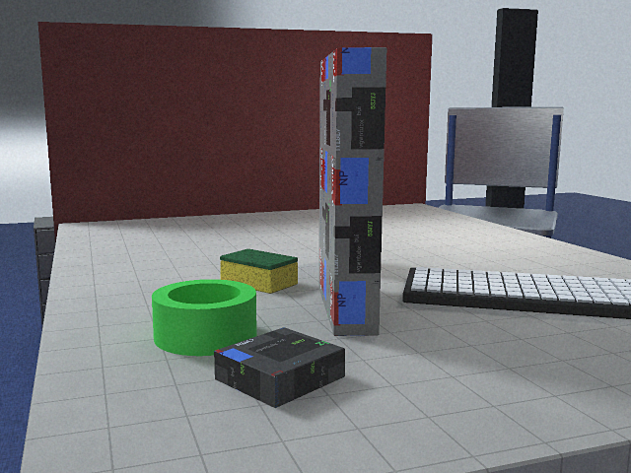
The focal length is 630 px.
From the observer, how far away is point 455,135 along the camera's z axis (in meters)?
2.555

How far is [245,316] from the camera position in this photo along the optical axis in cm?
63.3

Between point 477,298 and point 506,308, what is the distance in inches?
1.36

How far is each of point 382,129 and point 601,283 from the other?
0.391m

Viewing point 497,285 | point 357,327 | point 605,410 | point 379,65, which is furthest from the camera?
point 497,285

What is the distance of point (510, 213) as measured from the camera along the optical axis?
2416 mm

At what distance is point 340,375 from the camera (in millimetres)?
565

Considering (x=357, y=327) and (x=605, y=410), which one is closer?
(x=605, y=410)

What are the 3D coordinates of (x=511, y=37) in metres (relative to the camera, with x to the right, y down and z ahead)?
(0.746, -0.760, 2.468)

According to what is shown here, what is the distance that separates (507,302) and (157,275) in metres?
0.479

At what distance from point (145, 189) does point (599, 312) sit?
3.119 ft

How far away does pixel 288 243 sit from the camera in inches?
44.35

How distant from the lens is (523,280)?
2.743 ft

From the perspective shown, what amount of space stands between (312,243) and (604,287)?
19.20 inches

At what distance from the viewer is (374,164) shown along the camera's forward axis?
640mm

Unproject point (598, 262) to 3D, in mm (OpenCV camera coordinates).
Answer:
(437, 40, 1007)

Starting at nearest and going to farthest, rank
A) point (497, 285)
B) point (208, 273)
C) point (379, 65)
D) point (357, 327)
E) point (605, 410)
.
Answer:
point (605, 410) < point (379, 65) < point (357, 327) < point (497, 285) < point (208, 273)

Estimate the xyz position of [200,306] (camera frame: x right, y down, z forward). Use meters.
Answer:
(-0.112, 0.069, 0.610)

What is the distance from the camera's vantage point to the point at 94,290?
830 millimetres

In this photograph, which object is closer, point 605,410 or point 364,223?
point 605,410

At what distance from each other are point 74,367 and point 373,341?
29.7 cm

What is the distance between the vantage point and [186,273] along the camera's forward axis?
0.920m
